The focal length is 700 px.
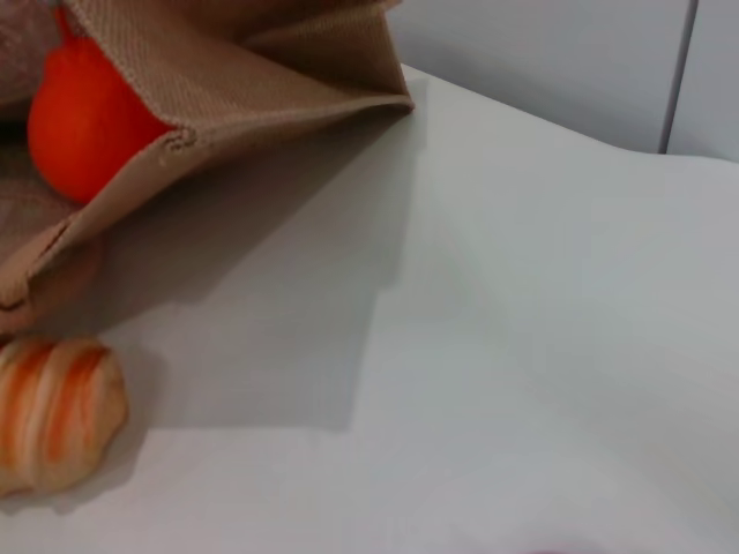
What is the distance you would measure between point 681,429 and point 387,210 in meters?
0.152

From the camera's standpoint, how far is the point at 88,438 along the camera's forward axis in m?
0.241

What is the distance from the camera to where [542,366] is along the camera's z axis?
25.8 cm

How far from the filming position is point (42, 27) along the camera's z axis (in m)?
0.322

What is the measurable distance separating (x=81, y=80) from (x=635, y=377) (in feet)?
0.845

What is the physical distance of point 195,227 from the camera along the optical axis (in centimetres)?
32.9

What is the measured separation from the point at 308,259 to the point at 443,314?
0.221ft

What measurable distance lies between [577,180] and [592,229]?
0.030 metres

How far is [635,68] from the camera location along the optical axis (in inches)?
12.93

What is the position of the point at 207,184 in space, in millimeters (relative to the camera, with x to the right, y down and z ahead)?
(-83, -46, 343)

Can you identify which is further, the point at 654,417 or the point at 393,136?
the point at 393,136

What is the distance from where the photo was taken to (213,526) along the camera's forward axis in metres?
0.235

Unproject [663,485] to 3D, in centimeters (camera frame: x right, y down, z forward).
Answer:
(9.1, 6.6, 22.5)

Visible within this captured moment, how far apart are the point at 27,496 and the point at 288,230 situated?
14.7cm

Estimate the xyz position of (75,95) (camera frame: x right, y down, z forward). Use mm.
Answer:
(-131, -79, 305)

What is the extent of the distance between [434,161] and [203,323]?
13.2 centimetres

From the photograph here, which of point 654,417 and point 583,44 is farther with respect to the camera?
point 583,44

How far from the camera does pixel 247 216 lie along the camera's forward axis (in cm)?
32.8

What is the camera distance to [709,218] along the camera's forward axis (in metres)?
0.288

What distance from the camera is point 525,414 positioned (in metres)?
0.246
